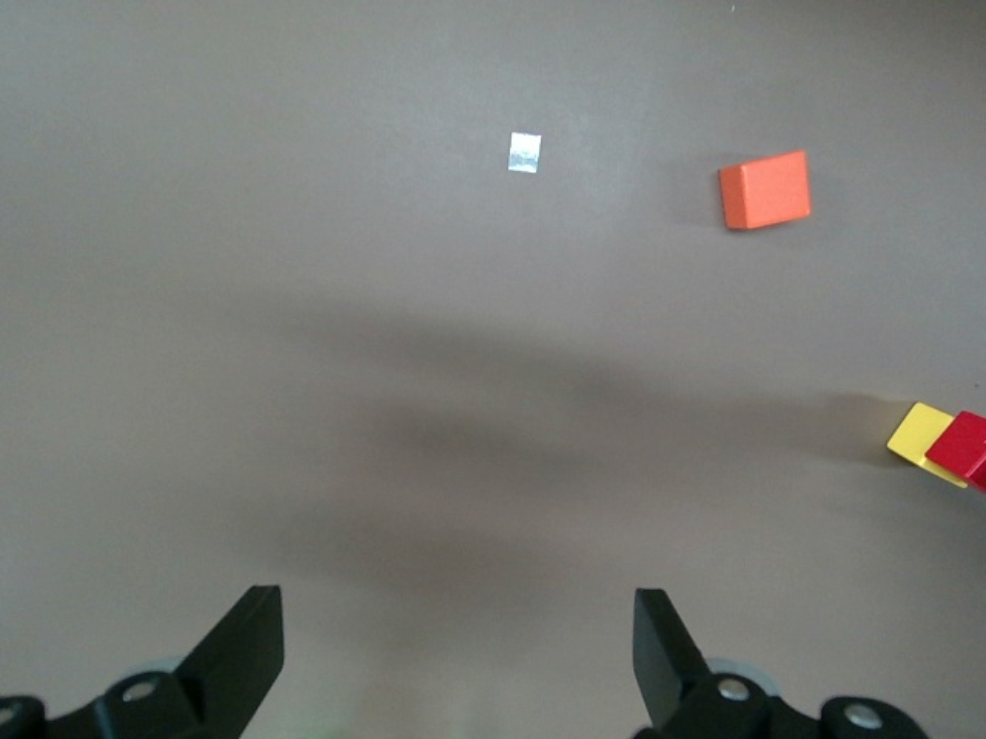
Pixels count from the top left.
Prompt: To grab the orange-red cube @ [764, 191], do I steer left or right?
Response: Right for the orange-red cube @ [764, 191].

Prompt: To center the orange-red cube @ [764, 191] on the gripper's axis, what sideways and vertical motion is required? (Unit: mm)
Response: Shift 215 millimeters right and 178 millimeters up.

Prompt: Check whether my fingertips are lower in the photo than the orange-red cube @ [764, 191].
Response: Yes.

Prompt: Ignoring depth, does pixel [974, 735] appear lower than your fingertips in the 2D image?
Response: Yes.

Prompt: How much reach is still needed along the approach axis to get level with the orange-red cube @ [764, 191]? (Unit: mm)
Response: About 308 millimeters along the axis.

